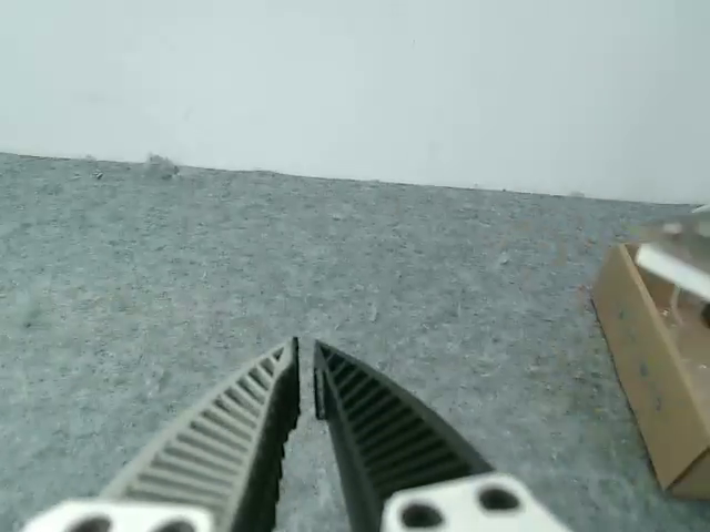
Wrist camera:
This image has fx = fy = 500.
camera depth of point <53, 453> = 27.5 cm
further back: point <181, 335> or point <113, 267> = point <113, 267>
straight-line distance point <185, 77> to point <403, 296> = 30.0 cm
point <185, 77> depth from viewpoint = 48.1 cm
